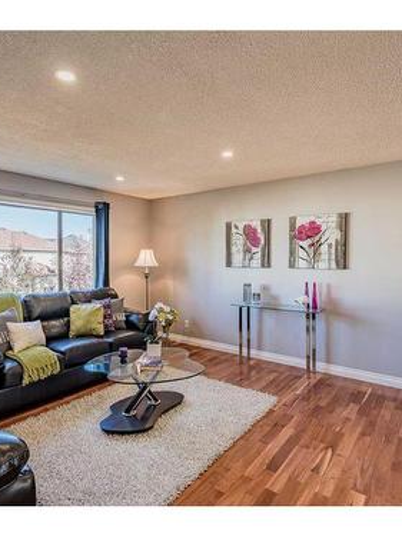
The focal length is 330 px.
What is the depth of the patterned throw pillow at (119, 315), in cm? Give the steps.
Opposite edges: (117, 298), (120, 329)
True size ~ 40.1 cm
Apparent size = sqrt((120 - 117)**2 + (329 - 298)**2) = 31 px
Distance from the camera = focal length * true size / apparent size = 330 * 40.1 / 31 = 426.9 cm
